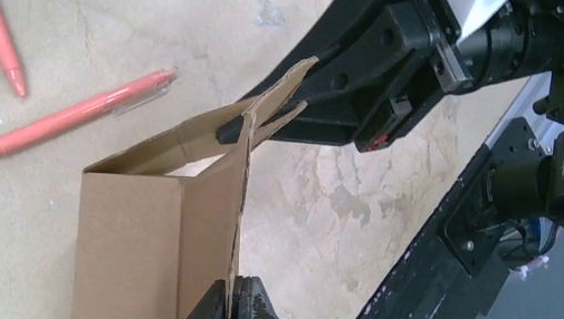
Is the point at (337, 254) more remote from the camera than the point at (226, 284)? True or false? True
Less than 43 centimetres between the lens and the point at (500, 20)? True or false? True
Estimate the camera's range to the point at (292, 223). Around 39.6 centimetres
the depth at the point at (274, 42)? Around 41.4 centimetres
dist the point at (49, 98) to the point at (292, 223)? Around 20.3 centimetres
